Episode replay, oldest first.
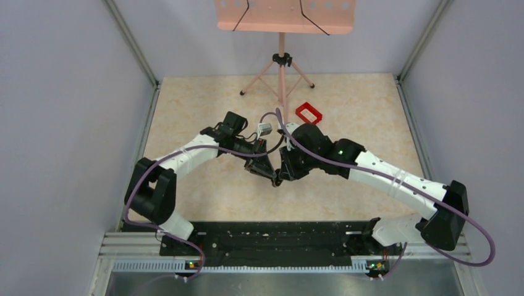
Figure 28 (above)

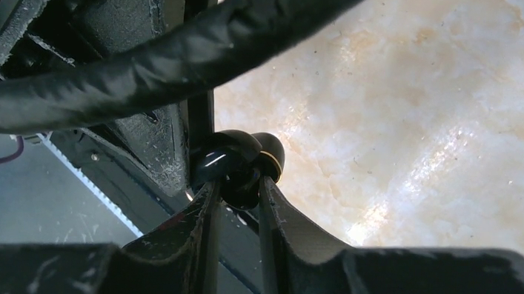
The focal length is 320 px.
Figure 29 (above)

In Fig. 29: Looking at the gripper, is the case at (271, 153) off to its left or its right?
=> Confirmed: right.
